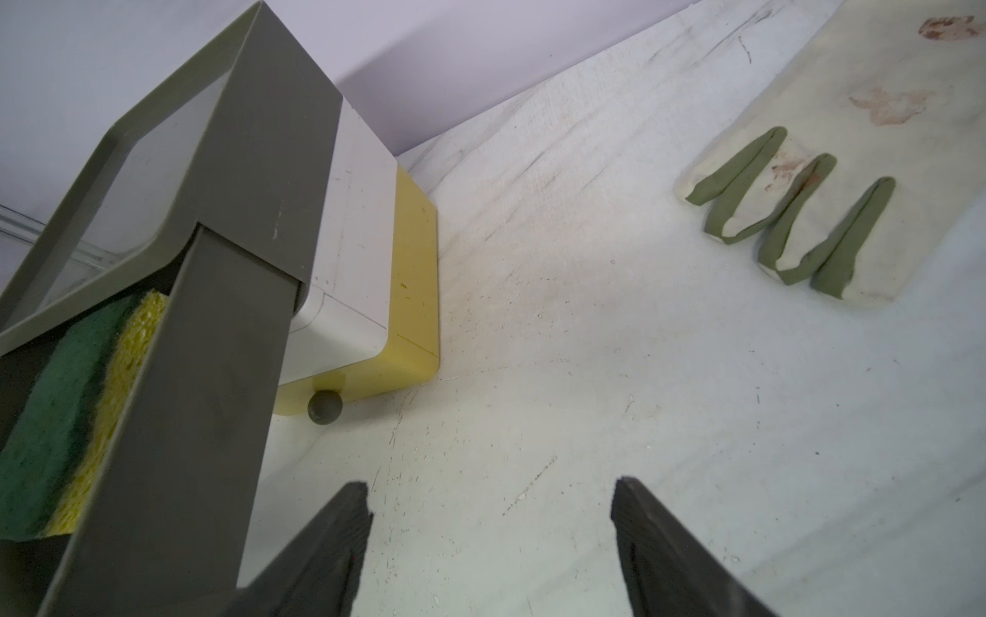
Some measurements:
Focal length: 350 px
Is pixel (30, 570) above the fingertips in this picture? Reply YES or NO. NO.
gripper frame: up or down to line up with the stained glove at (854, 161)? In the end effector's frame, pointing straight at the stained glove at (854, 161) requires the gripper to move up.
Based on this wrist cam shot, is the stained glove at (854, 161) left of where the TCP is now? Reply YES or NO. NO.
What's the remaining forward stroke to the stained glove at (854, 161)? The along-axis distance from the fingertips to the stained glove at (854, 161) works out to 18.7 cm.
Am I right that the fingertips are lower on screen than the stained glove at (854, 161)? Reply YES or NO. YES.
